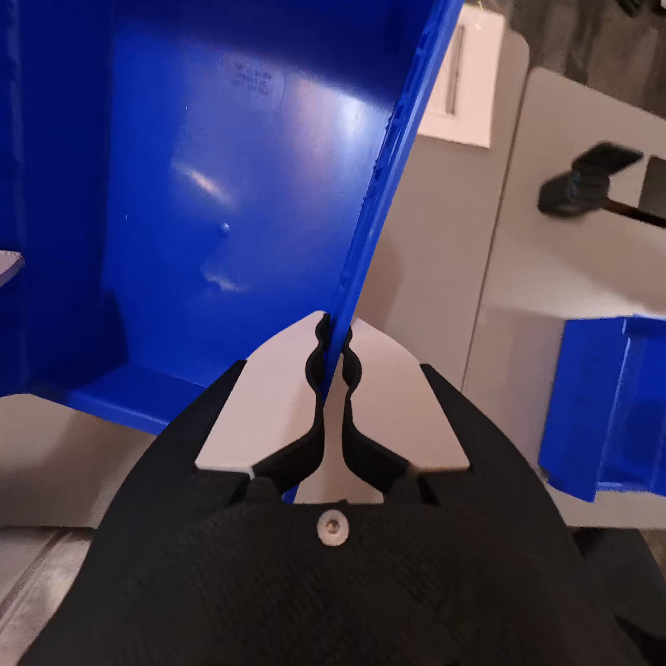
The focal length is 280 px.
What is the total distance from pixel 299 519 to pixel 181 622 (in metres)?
0.020

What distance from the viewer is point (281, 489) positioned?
72 millimetres

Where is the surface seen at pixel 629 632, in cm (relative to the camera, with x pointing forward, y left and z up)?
(59.7, -63.4, -64.0)

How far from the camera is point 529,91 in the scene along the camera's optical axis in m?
0.430

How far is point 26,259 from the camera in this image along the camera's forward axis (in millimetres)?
170

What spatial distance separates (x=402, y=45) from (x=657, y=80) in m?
2.110

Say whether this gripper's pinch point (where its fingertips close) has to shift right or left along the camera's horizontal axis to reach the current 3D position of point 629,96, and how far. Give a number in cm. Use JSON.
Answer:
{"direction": "right", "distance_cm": 135.0}

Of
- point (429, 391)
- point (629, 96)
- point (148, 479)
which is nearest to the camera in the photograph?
point (148, 479)

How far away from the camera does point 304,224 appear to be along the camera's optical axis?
7.63 inches

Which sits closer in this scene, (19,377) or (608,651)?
(608,651)

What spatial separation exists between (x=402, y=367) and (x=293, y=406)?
0.038 metres

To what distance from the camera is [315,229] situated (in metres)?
0.194

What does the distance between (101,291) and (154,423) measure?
112mm

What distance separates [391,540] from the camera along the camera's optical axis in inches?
1.90

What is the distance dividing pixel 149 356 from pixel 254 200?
0.491 ft

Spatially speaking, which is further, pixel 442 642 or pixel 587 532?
pixel 587 532

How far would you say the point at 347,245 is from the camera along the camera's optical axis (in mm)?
194

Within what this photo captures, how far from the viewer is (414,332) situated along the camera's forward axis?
42.1cm

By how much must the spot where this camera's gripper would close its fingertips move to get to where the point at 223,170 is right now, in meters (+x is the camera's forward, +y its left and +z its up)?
(0.045, 0.075, 0.103)

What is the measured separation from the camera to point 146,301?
0.710 feet

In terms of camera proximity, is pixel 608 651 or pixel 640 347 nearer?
pixel 608 651

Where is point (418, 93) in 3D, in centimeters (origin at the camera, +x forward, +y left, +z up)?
(9.9, -3.0, 8.5)

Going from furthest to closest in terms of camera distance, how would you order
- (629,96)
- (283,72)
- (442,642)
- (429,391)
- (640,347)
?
(629,96)
(640,347)
(283,72)
(429,391)
(442,642)

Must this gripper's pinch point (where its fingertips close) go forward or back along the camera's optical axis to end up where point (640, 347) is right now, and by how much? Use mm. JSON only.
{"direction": "forward", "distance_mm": 371}

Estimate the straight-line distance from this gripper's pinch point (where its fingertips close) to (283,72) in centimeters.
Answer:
15.9

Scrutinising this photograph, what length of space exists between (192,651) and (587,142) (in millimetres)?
705

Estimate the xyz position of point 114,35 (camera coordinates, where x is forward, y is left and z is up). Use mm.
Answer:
(175, 137, 186)
